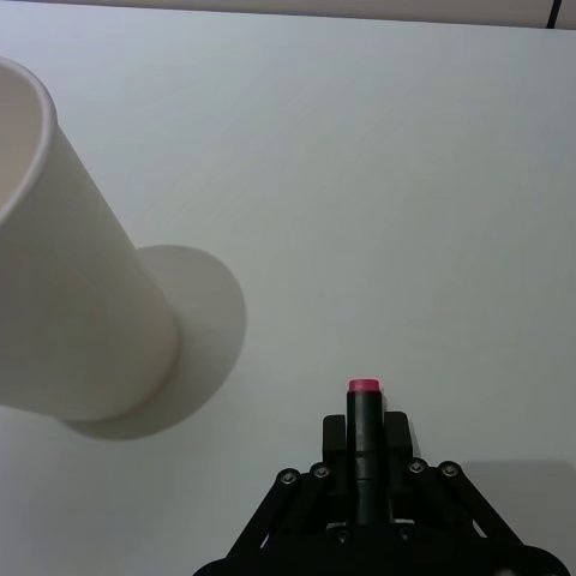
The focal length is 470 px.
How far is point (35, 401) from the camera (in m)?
0.156
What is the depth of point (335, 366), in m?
0.200
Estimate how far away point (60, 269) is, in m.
0.122
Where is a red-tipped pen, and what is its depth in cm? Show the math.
Location: (364, 400)
Edge pixels: (348, 452), (384, 450)
Size in the image = sqrt((384 - 348)**2 + (452 - 450)**2) = 36 px
Physical size ~ 1.2 cm
Distance from the camera = focal length * physical size / size in the image = 470 * 1.2 / 36 = 15.7 cm
